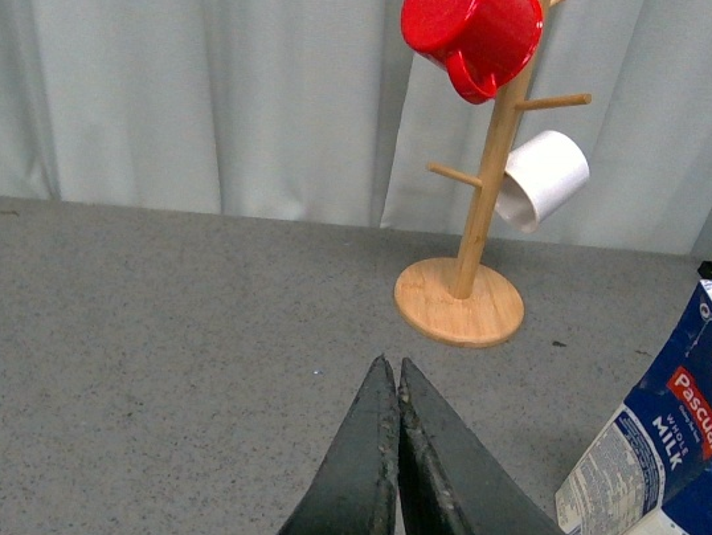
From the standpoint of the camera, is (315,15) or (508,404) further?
(315,15)

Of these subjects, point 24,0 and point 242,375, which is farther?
point 24,0

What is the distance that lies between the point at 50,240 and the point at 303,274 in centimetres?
29.0

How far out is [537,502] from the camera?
0.372m

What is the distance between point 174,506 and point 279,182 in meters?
0.394

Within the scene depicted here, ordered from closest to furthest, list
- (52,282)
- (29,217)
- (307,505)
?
(307,505) → (52,282) → (29,217)

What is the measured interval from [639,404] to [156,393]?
34.2cm

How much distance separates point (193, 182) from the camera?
63.3cm

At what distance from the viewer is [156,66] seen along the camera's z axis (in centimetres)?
55.5

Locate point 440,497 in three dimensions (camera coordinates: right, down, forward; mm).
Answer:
(11, 30, 69)

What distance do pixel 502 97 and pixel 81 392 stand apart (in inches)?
16.02

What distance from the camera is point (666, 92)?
562 mm

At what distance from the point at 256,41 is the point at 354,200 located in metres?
0.206

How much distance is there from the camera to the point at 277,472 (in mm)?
371

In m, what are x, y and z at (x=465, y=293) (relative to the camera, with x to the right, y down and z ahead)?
(0.109, 0.026, 0.533)

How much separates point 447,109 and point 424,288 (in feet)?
0.621

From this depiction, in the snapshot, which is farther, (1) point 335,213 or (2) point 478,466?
(1) point 335,213

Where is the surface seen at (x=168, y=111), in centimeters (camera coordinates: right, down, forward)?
(-20.8, -17.2, 58.2)

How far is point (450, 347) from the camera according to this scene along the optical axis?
49.5 cm

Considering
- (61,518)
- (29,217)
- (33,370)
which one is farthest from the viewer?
(29,217)

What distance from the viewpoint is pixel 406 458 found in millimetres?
84

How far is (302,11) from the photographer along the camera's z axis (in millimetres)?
524

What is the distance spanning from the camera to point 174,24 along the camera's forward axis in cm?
53.1
